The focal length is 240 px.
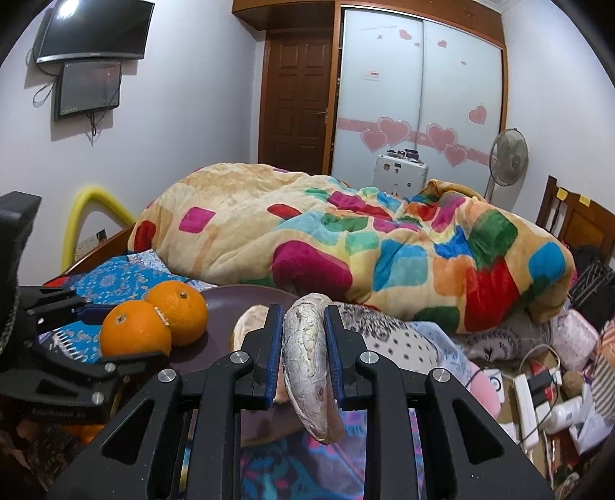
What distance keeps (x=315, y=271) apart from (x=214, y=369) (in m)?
0.35

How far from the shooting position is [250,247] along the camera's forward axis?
47.2 centimetres

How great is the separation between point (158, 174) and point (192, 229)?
1.21m

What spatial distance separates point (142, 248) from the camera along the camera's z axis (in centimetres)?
60.9

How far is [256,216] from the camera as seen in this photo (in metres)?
0.56

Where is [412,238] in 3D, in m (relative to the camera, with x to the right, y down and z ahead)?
(0.272, -0.040, 0.537)

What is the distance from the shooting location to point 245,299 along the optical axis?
27.0 cm

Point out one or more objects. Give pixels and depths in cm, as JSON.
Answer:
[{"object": "multicoloured patchwork blanket", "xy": [346, 245], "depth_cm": 51.1}, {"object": "curved whitish pomelo segment", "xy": [309, 369], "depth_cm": 10.6}]

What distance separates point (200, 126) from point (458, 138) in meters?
2.14

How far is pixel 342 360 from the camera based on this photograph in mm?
75

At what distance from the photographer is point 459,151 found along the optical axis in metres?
1.50

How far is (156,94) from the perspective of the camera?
1082 millimetres

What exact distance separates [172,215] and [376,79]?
1833 millimetres

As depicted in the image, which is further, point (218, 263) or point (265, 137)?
point (265, 137)

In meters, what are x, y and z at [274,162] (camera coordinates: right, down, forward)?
(-0.307, -1.081, 2.637)

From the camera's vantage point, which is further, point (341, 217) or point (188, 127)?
point (188, 127)

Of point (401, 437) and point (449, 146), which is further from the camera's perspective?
point (449, 146)

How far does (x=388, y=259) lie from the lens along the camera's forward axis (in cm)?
47.9
